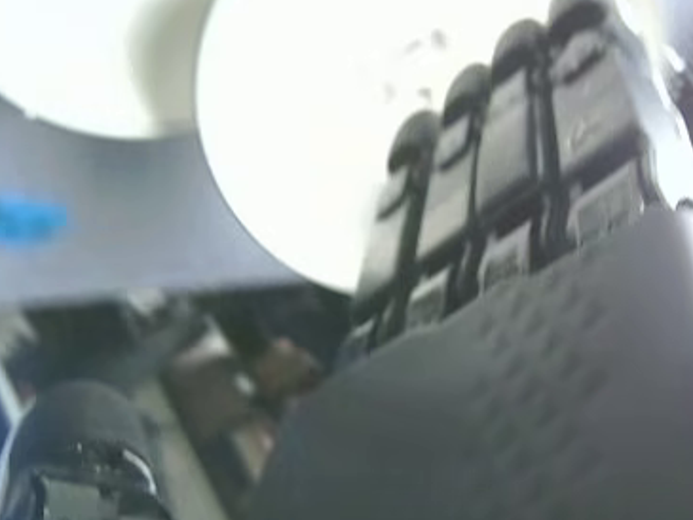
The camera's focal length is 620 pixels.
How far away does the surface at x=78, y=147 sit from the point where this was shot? ~27.9 cm.
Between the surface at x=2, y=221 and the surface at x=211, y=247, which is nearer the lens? The surface at x=2, y=221.
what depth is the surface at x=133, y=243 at ~39.8 cm.
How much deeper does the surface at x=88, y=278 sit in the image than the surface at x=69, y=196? ~10.2 cm.
